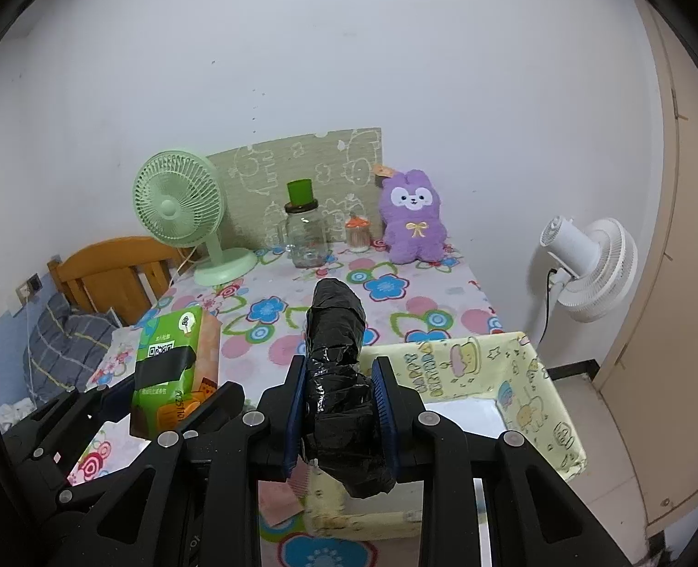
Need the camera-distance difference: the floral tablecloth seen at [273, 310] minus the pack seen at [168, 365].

roughly 37.9 centimeters

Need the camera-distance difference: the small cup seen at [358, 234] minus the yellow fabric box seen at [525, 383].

roughly 42.7 centimeters

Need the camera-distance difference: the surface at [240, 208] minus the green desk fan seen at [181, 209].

roughly 23.4 centimeters

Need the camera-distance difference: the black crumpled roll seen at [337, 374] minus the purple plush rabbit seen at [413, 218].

roughly -46.3 centimeters

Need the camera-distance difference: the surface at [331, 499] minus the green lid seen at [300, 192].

roughly -40.3 centimeters

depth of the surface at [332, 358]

roughly 11.0 centimeters

